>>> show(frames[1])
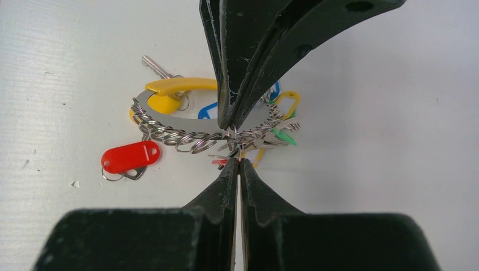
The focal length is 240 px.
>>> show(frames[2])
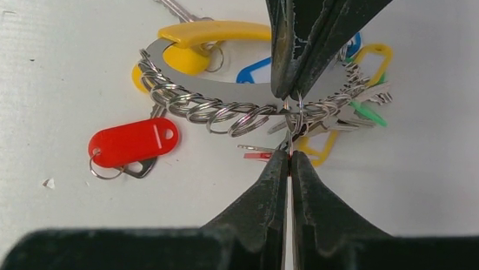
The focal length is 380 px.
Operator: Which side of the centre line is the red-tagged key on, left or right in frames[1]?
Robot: left
